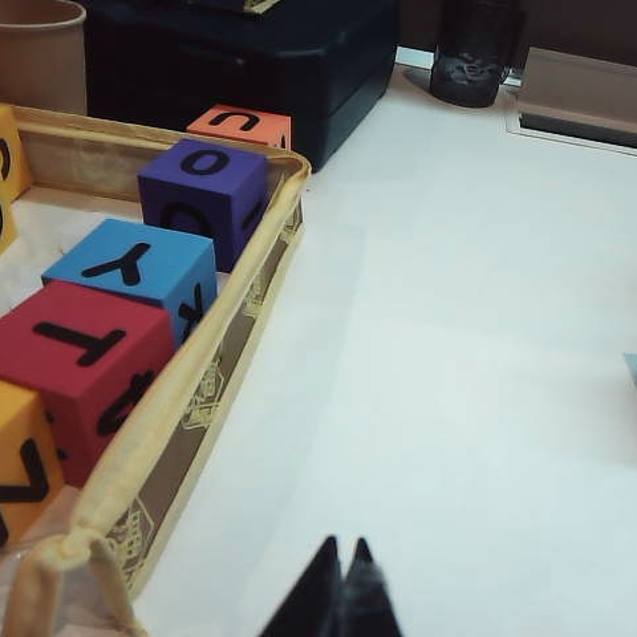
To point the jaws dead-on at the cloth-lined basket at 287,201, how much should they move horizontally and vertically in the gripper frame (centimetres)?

5.6 left, 2.2 down

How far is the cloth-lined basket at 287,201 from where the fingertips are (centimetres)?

25.8

